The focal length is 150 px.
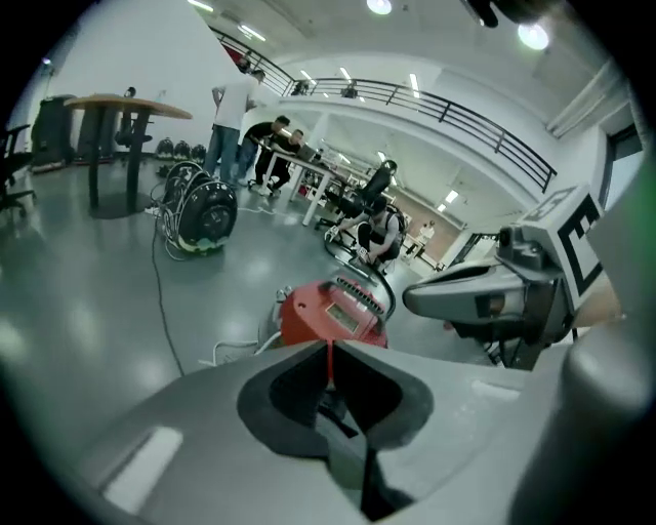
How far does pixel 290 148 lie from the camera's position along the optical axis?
7.019 feet

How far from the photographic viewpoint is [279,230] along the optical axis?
1.461m

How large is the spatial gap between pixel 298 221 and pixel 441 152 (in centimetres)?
314.2

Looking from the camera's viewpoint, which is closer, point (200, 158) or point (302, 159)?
point (302, 159)

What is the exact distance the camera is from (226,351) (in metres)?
0.444

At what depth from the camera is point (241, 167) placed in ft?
7.125

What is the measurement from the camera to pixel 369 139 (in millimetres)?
3568

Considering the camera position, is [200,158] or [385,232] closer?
[385,232]

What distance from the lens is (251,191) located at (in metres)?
2.234

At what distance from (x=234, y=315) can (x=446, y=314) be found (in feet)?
2.313

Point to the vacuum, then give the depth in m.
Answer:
[334,313], 0.251 m

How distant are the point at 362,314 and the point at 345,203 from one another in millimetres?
1755

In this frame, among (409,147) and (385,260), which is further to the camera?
(409,147)

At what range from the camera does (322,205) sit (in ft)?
13.359

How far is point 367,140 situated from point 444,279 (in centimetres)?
507.5

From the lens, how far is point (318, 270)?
1186 millimetres

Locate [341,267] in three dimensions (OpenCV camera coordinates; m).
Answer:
(0.114, 0.038, 1.425)

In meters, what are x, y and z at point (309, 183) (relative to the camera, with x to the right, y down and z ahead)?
(-0.545, -2.135, 3.834)
